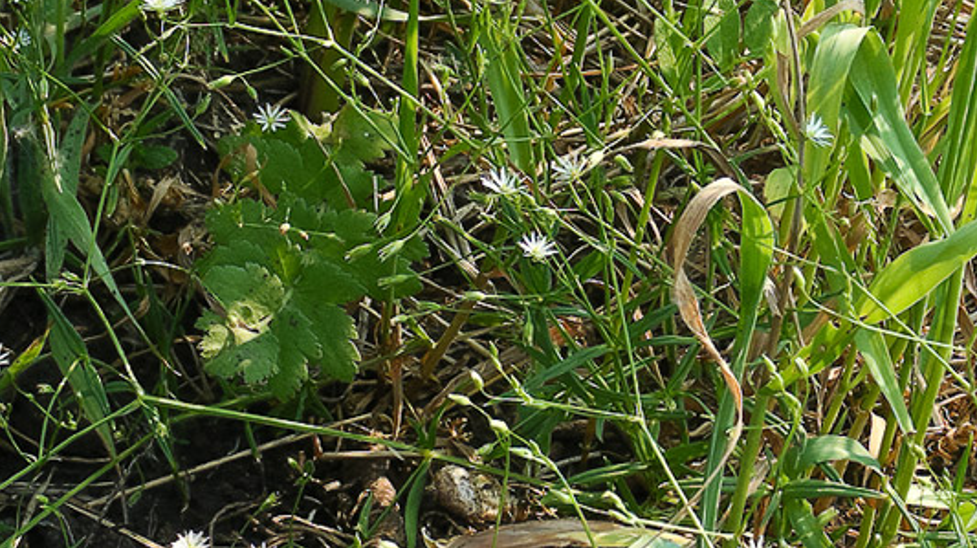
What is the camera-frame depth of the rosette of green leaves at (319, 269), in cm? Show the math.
Opposite edges: (289, 118), (287, 401)
Real size across the view ≈ 7.1 cm
Size in the image = √((289 - 287)² + (401 - 118)²) = 283 px
Focal length ≈ 2830 px
Distance from the camera = focal length × real size / size in the image = 2830 × 7.1 / 283 = 71.0 cm
